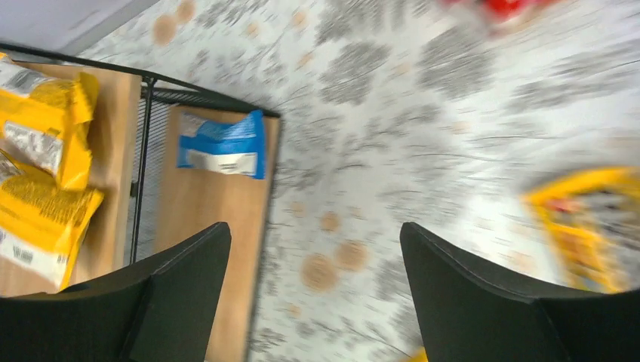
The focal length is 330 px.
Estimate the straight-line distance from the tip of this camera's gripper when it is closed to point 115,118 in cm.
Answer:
14.0

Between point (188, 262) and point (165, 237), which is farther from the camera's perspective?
point (165, 237)

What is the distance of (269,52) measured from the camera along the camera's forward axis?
1.124ft

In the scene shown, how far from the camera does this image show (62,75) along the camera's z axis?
0.202 m

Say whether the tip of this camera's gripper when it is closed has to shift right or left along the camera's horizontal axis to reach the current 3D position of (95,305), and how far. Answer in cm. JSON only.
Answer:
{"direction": "left", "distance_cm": 4.0}

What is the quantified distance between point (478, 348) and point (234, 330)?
331mm

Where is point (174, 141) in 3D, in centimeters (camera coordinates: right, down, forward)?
(-17.2, -5.1, 37.9)

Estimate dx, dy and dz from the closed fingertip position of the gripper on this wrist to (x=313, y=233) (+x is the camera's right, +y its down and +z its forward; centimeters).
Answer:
(-0.6, 3.1, 17.9)

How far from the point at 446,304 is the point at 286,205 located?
255 mm

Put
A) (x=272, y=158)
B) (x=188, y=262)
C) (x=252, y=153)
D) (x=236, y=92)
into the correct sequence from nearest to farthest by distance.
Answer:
(x=188, y=262)
(x=252, y=153)
(x=272, y=158)
(x=236, y=92)

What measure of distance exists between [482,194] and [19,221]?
322 millimetres

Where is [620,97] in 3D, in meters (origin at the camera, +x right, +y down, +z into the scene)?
(0.211, -0.061, 0.227)

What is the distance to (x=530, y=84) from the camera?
248 mm

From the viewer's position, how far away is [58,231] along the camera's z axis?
0.602ft

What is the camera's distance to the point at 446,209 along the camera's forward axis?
0.907 feet

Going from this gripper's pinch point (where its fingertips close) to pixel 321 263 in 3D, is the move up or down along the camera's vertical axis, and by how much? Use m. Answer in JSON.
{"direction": "down", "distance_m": 0.061}

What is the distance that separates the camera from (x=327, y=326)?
0.326 meters

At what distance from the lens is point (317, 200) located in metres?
0.326

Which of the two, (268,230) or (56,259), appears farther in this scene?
(268,230)

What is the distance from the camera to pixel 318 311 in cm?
32.9

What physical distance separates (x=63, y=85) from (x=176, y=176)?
0.205 meters

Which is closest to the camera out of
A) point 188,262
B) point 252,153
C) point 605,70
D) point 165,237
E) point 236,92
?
point 188,262

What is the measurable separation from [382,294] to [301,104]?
20.1cm

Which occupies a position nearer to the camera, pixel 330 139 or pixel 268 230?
pixel 330 139

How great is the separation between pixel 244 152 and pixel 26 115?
0.162 meters

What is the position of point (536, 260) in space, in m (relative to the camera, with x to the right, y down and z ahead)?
(0.167, 0.059, 0.250)

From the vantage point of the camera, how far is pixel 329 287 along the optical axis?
323 millimetres
